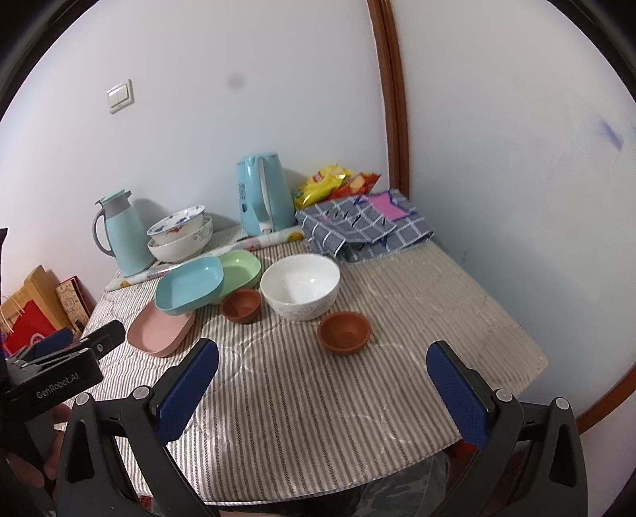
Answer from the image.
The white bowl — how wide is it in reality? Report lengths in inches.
4.7 inches
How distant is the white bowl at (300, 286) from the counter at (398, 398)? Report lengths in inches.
9.3 inches
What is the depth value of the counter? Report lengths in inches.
10.0 inches
